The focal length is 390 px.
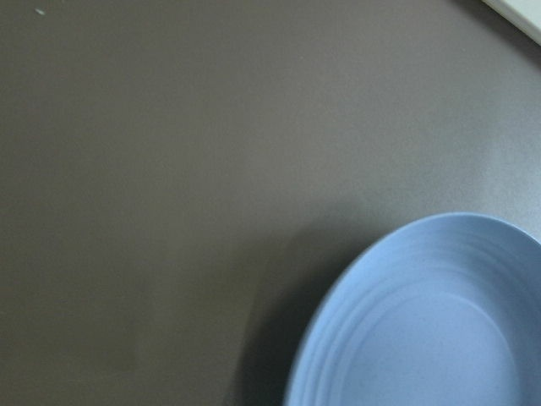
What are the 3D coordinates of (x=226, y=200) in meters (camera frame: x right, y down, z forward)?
(-0.022, -0.002, 0.197)

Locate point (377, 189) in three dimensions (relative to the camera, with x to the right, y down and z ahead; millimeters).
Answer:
(63, -10, 231)

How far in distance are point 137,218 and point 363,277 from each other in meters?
0.11

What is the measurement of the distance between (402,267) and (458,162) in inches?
3.54

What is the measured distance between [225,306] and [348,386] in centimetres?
7.8

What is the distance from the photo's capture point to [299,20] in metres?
0.23

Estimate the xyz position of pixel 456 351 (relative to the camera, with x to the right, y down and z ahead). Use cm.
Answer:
(11.1, 8.7, 23.5)

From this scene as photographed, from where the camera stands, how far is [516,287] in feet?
0.81

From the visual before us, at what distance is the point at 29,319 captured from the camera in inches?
6.32

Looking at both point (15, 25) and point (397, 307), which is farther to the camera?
point (397, 307)

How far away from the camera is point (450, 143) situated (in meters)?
0.26

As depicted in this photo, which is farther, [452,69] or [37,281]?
[452,69]

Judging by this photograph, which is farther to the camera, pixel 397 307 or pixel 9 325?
pixel 397 307

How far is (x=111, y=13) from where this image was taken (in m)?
0.19

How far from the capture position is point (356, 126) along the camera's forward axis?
0.758ft

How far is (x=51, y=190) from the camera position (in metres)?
0.17

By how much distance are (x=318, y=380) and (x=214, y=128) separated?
135 mm

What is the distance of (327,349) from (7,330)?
0.461 ft

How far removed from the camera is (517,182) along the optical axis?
0.28 meters

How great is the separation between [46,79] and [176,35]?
6.4cm

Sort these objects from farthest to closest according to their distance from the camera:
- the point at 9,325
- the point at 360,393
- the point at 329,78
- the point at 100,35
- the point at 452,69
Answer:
the point at 452,69
the point at 329,78
the point at 360,393
the point at 100,35
the point at 9,325

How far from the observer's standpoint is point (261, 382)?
0.19m

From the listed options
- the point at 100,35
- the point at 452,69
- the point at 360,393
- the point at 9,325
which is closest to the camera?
the point at 9,325
